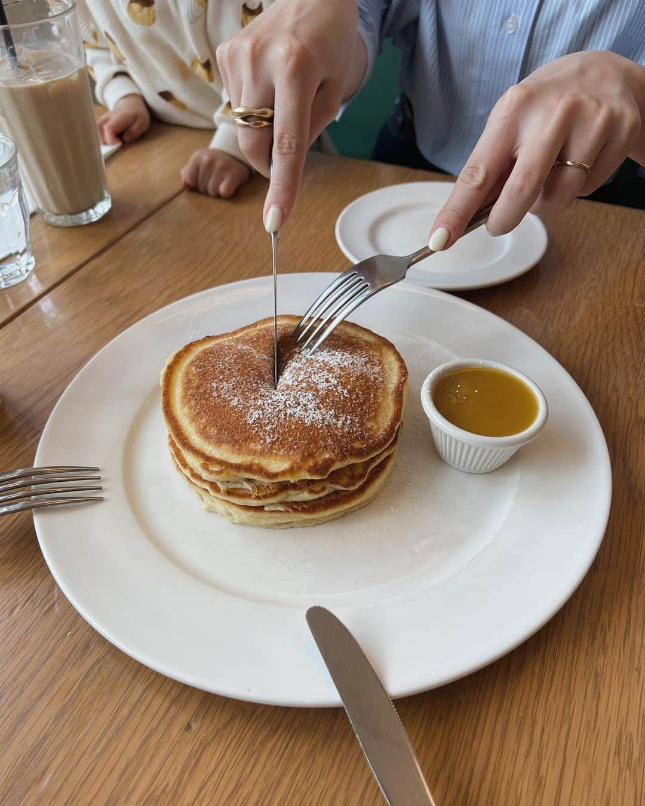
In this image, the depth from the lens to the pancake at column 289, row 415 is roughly three hundred ninety-one millimetres.
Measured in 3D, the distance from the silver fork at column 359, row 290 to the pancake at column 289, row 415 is ninety-two millimetres.
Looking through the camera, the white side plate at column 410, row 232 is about five hundred sixty-five millimetres away.
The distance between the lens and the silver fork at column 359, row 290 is four hundred forty millimetres.
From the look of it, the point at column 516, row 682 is three hundred thirty-seven millimetres from the camera.
